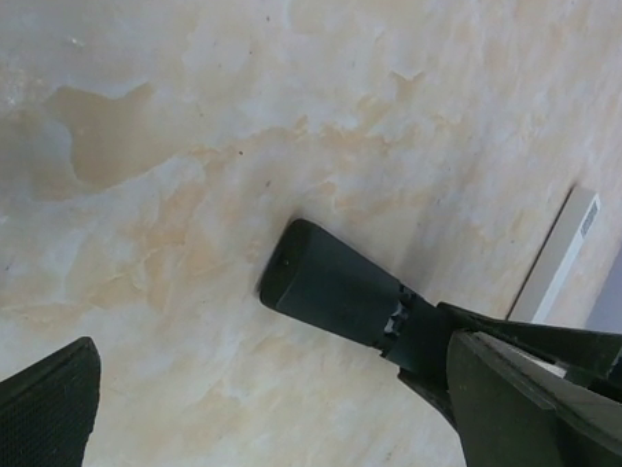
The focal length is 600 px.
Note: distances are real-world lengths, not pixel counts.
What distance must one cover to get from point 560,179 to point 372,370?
0.827 ft

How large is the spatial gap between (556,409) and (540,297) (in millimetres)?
429

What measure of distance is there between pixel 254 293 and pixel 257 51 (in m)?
0.09

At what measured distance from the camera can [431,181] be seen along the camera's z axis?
320mm

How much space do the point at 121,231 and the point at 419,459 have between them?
37.3 centimetres

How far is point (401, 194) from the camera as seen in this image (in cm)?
30.0

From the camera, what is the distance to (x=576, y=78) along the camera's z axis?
1.419 feet

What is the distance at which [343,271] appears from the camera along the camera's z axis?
0.26 meters

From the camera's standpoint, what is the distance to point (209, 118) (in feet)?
0.62

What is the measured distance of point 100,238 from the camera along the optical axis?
17.1 centimetres

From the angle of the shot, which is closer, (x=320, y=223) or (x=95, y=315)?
(x=95, y=315)

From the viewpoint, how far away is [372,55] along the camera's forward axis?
0.24m

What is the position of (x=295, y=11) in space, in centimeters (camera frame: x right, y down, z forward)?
(-0.5, -7.4, 20.2)

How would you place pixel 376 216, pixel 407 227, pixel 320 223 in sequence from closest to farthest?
pixel 320 223, pixel 376 216, pixel 407 227

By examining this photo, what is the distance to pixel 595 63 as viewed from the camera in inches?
17.94

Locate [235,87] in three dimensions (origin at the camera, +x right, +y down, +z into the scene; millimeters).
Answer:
(-24, -47, 193)

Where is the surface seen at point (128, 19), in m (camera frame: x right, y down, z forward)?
(-0.048, -0.056, 0.156)

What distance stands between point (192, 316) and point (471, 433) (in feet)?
0.37

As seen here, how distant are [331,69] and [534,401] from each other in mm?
154

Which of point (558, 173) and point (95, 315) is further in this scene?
point (558, 173)

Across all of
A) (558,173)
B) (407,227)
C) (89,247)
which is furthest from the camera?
(558,173)

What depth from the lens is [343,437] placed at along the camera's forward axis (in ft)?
1.14

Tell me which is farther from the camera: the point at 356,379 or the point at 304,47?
the point at 356,379
